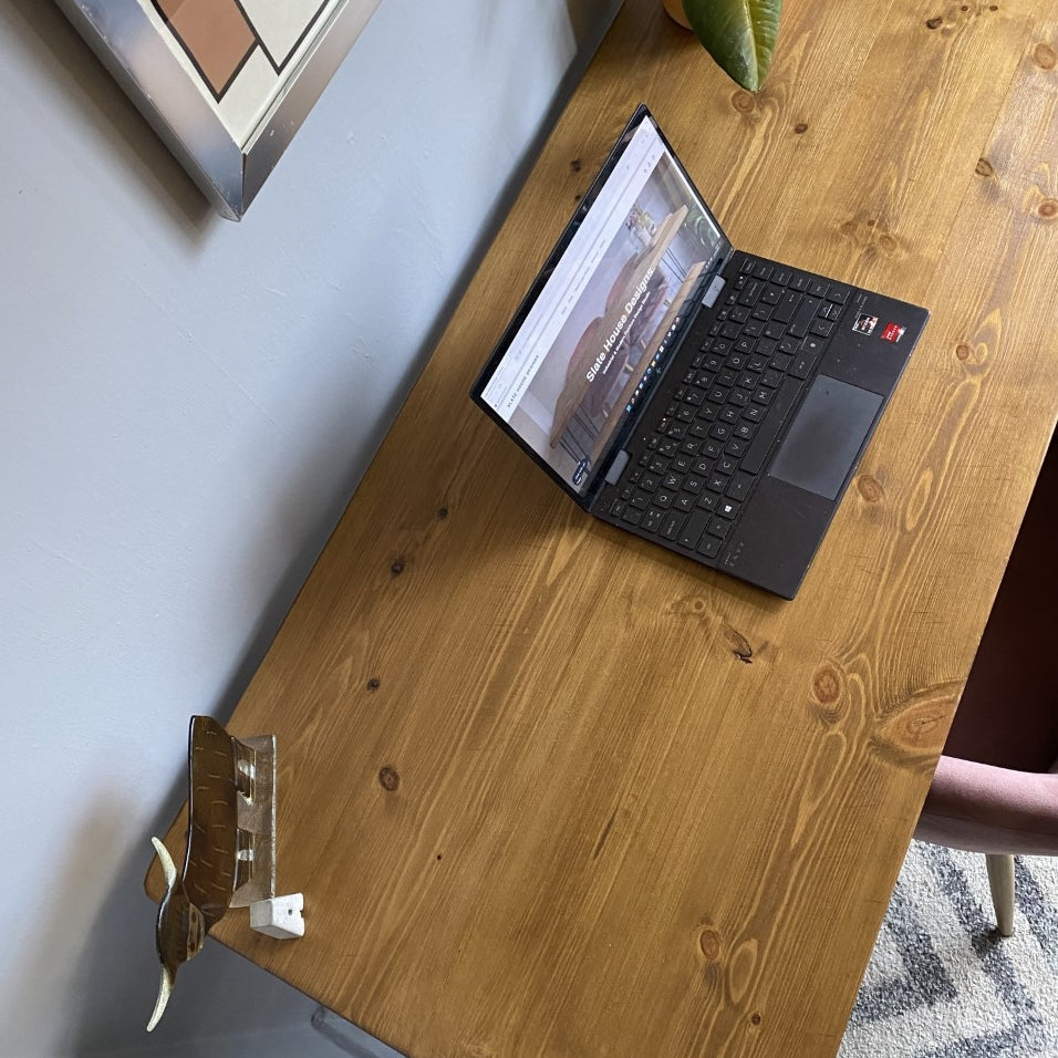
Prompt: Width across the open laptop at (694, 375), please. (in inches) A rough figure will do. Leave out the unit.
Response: 12

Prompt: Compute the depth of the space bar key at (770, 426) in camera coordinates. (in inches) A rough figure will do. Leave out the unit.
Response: 61

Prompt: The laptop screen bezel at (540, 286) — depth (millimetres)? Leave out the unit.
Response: 1426

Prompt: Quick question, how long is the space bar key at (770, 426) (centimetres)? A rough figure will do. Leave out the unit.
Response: 10

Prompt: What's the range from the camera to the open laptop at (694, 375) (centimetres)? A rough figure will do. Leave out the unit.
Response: 160

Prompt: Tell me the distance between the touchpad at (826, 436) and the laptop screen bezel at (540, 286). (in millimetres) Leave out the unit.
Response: 318

